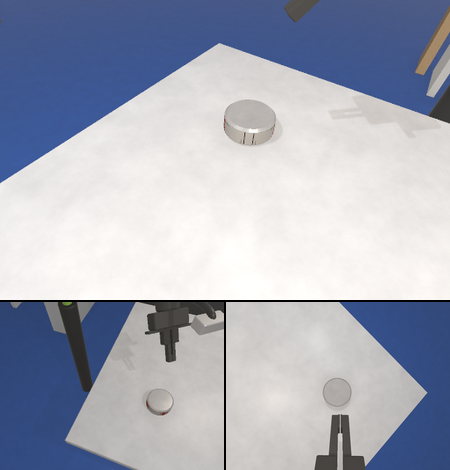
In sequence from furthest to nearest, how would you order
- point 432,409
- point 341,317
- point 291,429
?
point 432,409, point 341,317, point 291,429

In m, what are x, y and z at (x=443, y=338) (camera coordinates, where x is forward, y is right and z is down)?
(1.236, 1.259, -0.572)

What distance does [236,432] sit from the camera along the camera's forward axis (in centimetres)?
30.1

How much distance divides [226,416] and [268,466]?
18.8 cm

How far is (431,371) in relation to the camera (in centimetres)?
121.0

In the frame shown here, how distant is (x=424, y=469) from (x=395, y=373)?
1506 millimetres

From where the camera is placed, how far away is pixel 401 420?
35.3 cm

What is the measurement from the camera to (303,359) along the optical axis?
0.325 meters

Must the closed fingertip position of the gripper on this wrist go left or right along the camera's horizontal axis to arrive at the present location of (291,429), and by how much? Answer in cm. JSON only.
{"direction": "left", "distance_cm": 14.7}

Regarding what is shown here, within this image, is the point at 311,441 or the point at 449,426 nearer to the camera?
the point at 311,441

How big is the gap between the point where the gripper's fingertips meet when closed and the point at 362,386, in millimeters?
222

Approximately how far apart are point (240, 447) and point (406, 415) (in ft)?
1.736

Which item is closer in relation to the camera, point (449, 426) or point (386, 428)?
point (386, 428)

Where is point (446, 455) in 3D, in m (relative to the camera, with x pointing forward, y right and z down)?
(1.204, 1.267, 0.814)

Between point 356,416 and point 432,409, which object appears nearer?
point 356,416

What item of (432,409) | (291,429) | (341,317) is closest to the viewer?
(291,429)

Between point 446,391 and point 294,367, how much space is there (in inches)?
66.34

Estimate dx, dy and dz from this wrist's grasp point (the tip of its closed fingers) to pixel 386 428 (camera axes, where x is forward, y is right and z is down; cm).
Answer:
(20.9, 15.9, 10.0)

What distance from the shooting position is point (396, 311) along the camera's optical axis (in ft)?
3.881

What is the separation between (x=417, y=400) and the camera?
0.361 meters

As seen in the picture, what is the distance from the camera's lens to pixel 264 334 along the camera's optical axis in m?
0.315

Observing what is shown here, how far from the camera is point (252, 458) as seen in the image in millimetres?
303

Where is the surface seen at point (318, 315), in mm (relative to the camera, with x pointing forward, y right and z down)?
(333, -62, -226)

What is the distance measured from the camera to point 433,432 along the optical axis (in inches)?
47.01

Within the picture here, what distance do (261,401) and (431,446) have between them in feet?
5.577

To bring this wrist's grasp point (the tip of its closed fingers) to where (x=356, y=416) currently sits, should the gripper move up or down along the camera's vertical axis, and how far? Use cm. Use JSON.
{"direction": "down", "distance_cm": 5.8}

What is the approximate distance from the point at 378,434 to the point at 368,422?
0.053m
